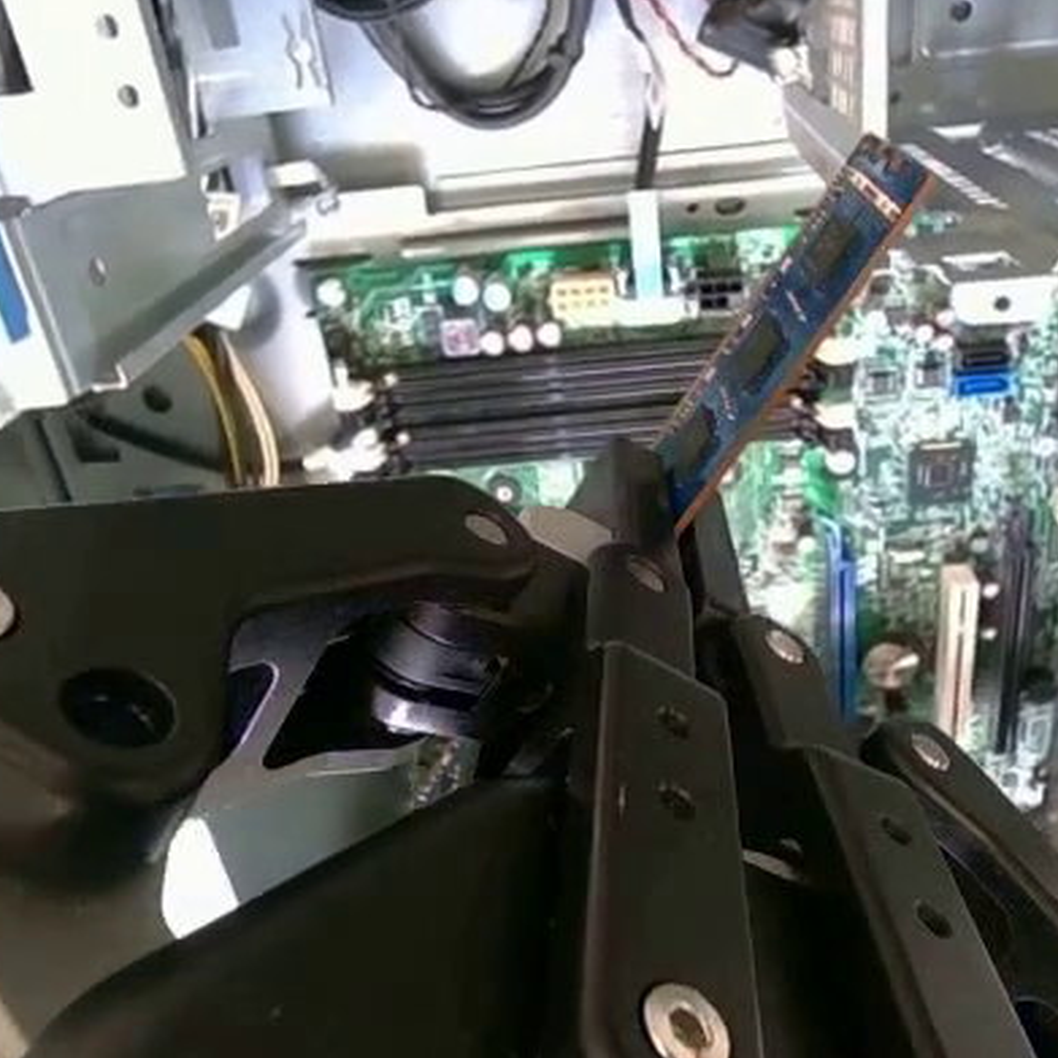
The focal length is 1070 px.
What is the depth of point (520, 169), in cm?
32.9
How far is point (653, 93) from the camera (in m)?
0.29
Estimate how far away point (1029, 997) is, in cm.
9.6
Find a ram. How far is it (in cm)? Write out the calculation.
Position in the image: (786, 336)
Endpoints: (672, 493), (902, 153)
Apparent size = √((902 − 672)² + (493 − 153)²) = 410 px
Physical size ≈ 5.1 cm
Distance from the camera = focal length × physical size / apparent size = 1070 × 5.1 / 410 = 13.3 cm
